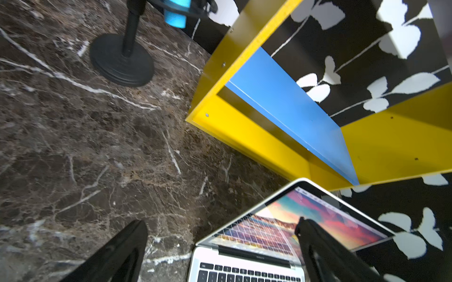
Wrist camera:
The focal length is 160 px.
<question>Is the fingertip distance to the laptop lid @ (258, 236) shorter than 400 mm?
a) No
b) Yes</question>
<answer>b)</answer>
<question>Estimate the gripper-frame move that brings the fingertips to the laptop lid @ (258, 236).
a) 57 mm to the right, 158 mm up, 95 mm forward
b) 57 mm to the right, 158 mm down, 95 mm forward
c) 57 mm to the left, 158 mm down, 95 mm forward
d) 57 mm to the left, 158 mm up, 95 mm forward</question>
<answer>b)</answer>
